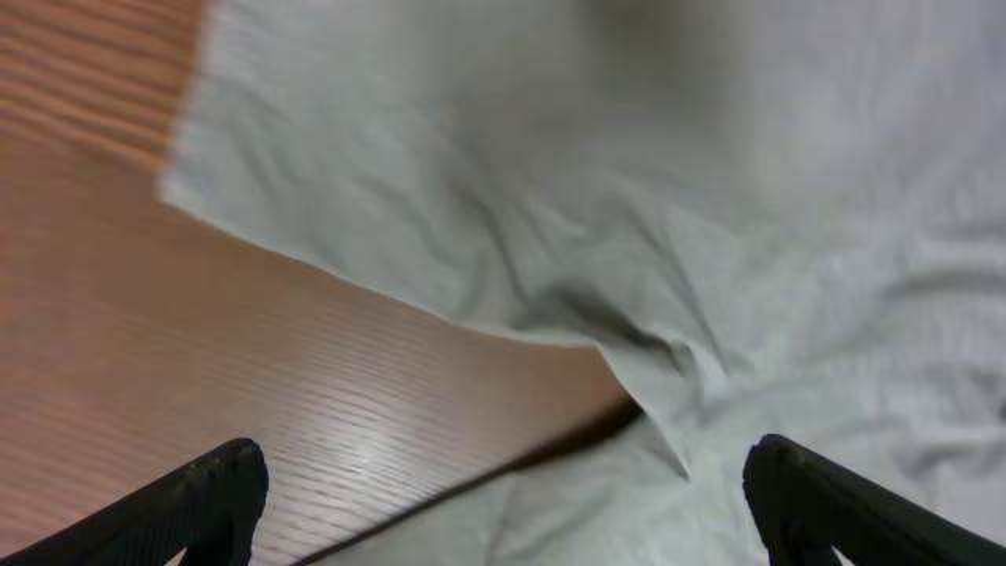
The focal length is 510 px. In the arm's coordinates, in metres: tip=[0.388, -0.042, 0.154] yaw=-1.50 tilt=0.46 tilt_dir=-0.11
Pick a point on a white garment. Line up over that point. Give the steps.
White garment: pixel (682, 181)
Going straight down, the gripper lands at: (476, 351)
Error right in the image ≈ 0.104 m
Error up in the image ≈ 0.088 m
Image right, in the arm's axes = (cos(yaw), sin(yaw)) = (cos(-1.50), sin(-1.50)) = (0.071, -0.997)
Image up, in the arm's axes = (-sin(yaw), cos(yaw)) = (0.997, 0.071)
Move = error right · image right + error up · image up = 0.104 · (0.071, -0.997) + 0.088 · (0.997, 0.071) = (0.095, -0.097) m
Target = tip + move = (0.388, -0.042) + (0.095, -0.097) = (0.483, -0.139) m
Length of the move = √(0.095² + (-0.097)²) = 0.136 m
Lined up before the move (within 0.02 m)? 0.136 ≥ 0.02, so no
